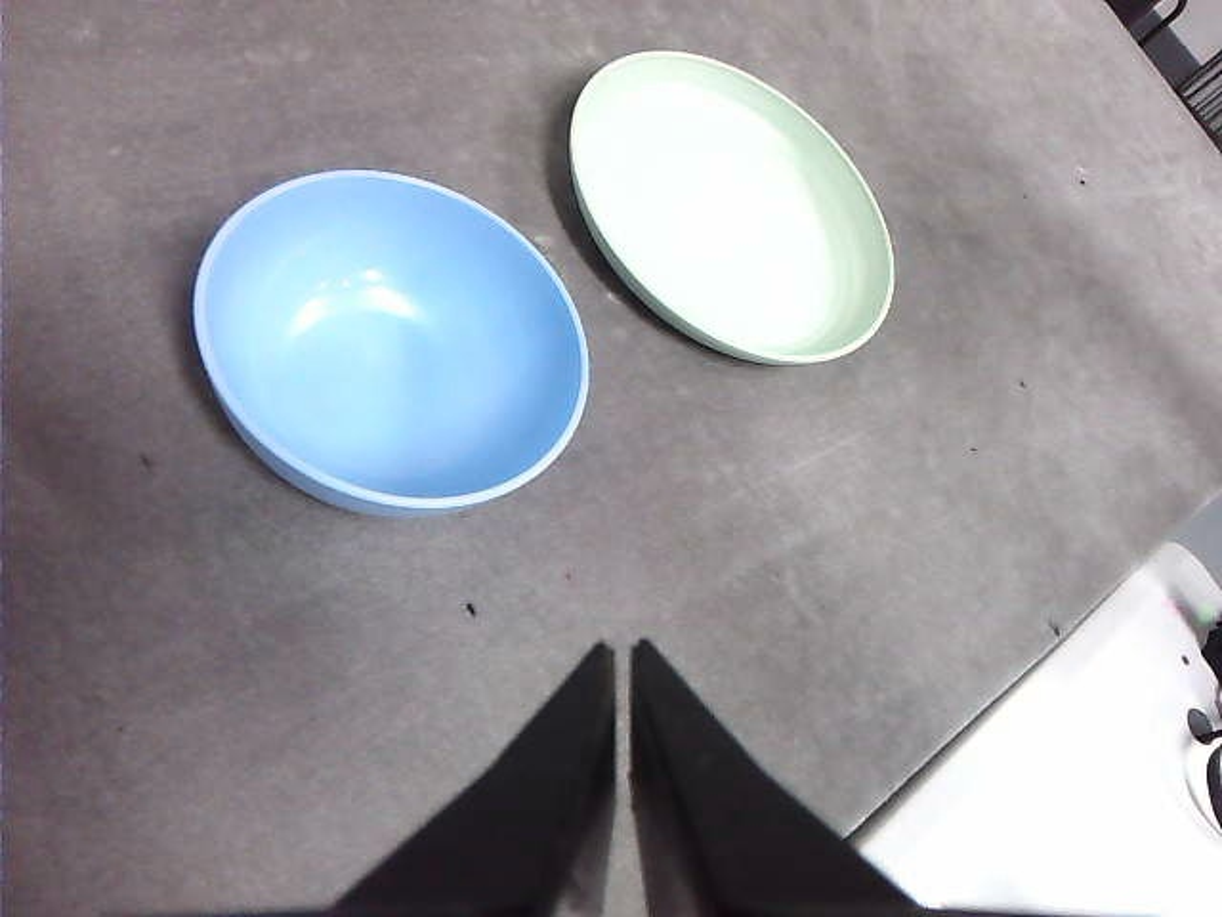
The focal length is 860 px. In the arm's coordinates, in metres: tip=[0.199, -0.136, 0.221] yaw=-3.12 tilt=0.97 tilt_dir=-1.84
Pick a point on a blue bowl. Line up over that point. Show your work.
Blue bowl: pixel (392, 342)
Spot straight below the gripper: (390, 858)
Offset right in the image ≈ -0.029 m
Offset up in the image ≈ 0.185 m
Image right, in the arm's axes = (cos(yaw), sin(yaw)) = (cos(-3.12), sin(-3.12)) = (-1.000, -0.022)
Image up, in the arm's axes = (-sin(yaw), cos(yaw)) = (0.022, -1.000)
Move = offset right · image right + offset up · image up = -0.029 · (-1.000, -0.022) + 0.185 · (0.022, -1.000) = (0.033, -0.184) m
Goal = tip + move = (0.199, -0.136) + (0.033, -0.184) = (0.232, -0.320) m
Distance to move = √(0.033² + (-0.184)²) = 0.187 m
Lined up before moving (within 0.02 m)? 0.187 ≥ 0.02, so no
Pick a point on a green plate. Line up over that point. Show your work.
Green plate: pixel (730, 203)
Spot straight below the gripper: (390, 858)
Offset right in the image ≈ 0.141 m
Offset up in the image ≈ 0.344 m
Image right, in the arm's axes = (cos(yaw), sin(yaw)) = (cos(-3.12), sin(-3.12)) = (-1.000, -0.022)
Image up, in the arm's axes = (-sin(yaw), cos(yaw)) = (0.022, -1.000)
Move = offset right · image right + offset up · image up = 0.141 · (-1.000, -0.022) + 0.344 · (0.022, -1.000) = (-0.133, -0.347) m
Goal = tip + move = (0.199, -0.136) + (-0.133, -0.347) = (0.066, -0.483) m
Distance to move = √((-0.133)² + (-0.347)²) = 0.372 m
Lined up before moving (within 0.02 m)? 0.372 ≥ 0.02, so no
